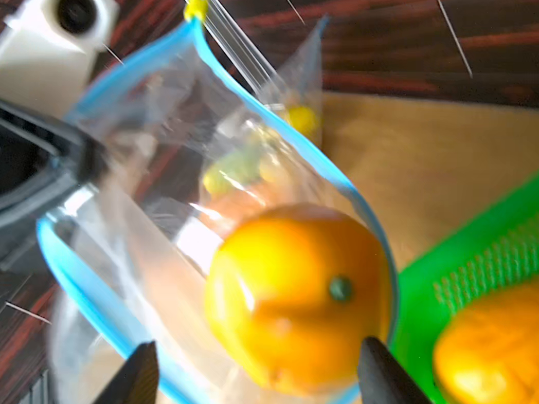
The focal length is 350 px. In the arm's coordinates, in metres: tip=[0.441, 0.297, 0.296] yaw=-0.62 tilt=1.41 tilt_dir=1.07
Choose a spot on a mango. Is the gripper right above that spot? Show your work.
Mango: at (294, 294)
Spot straight below the gripper: (307, 398)
Gap right in the image ≈ 0.010 m (as if seen from straight overhead; perspective puts the point's pixel left of the landing spot)
Gap up in the image ≈ 0.021 m
Image right, in the arm's axes = (cos(yaw), sin(yaw)) = (cos(-0.62), sin(-0.62)) = (0.814, -0.581)
Image up, in the arm's axes = (-sin(yaw), cos(yaw)) = (0.581, 0.814)
Move = gap right × image right + gap up × image up = 0.010 × (0.814, -0.581) + 0.021 × (0.581, 0.814) = (0.020, 0.011) m
Goal = tip + move = (0.441, 0.297) + (0.020, 0.011) = (0.461, 0.308) m
Distance to move = √(0.020² + 0.011²) = 0.023 m
Lined up (within 0.02 m)? 0.023 ≥ 0.02, so no
